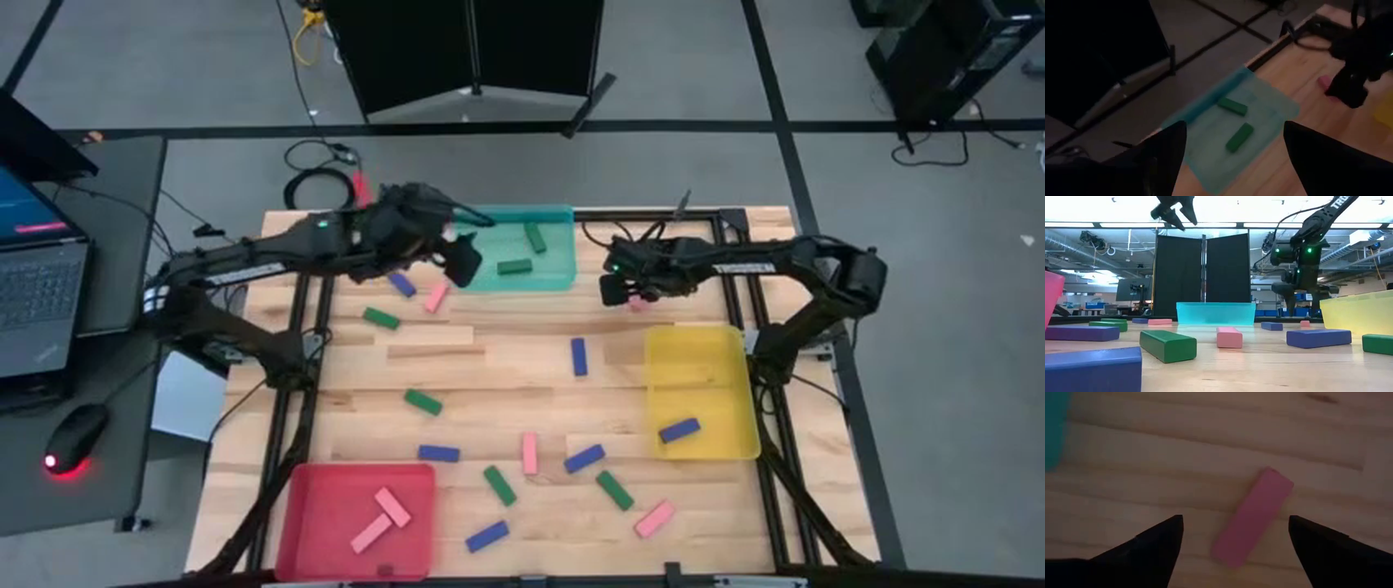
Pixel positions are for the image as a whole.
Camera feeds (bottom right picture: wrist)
Starting from the current fingertip position, how should the arm move in the gripper frame to reach the pink block at pixel x=1254, y=524? Round it. Spell it out.
Right one inch, down one inch, forward one inch
